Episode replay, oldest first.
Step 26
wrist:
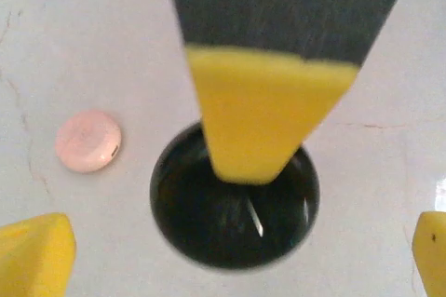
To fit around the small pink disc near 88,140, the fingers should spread 4.9cm.
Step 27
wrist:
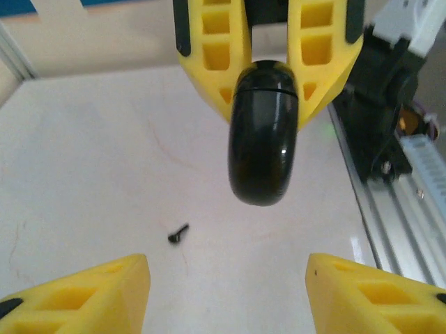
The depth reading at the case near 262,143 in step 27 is 7.6cm.
